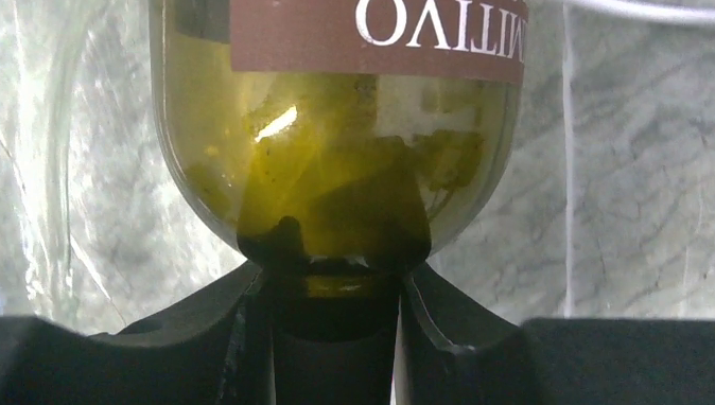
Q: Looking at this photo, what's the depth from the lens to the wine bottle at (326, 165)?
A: 8.5 centimetres.
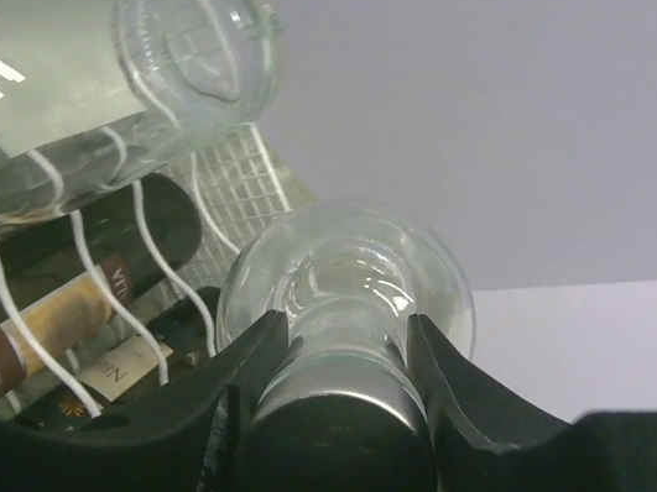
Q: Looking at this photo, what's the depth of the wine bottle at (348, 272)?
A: 17.5 centimetres.
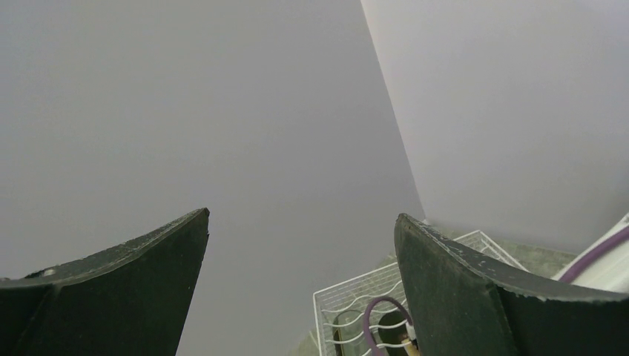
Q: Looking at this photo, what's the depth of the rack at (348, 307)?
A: 66.5 centimetres.
